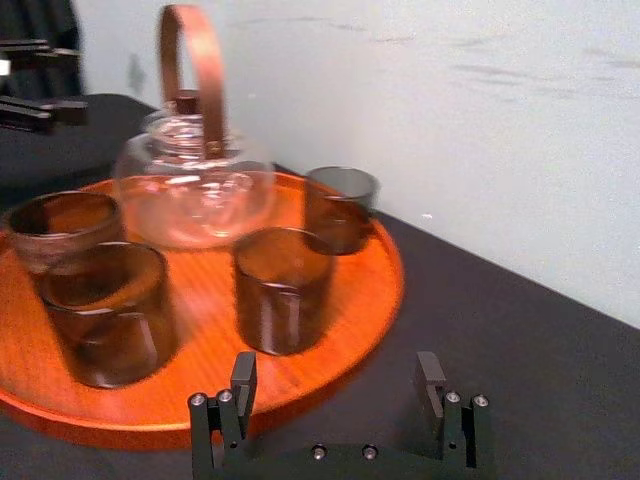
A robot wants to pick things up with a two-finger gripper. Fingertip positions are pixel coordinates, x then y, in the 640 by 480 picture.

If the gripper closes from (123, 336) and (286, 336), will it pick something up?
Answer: No

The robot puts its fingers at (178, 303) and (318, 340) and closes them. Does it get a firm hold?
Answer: No

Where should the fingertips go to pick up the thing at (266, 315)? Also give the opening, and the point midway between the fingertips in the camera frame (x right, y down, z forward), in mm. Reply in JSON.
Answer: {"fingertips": [[216, 284], [346, 286]], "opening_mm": 88, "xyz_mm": [-27, 27, 266]}

